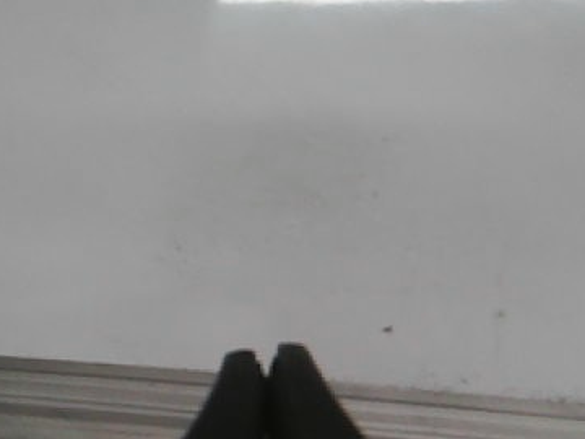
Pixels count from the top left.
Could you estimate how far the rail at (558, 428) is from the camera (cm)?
Looks like 18.0cm.

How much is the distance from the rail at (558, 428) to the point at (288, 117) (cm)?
Around 9.7cm.

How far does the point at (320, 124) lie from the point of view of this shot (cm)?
Maybe 20.5cm.

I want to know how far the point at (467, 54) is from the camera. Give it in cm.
Looks like 20.6cm.

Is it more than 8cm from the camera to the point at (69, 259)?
Yes.

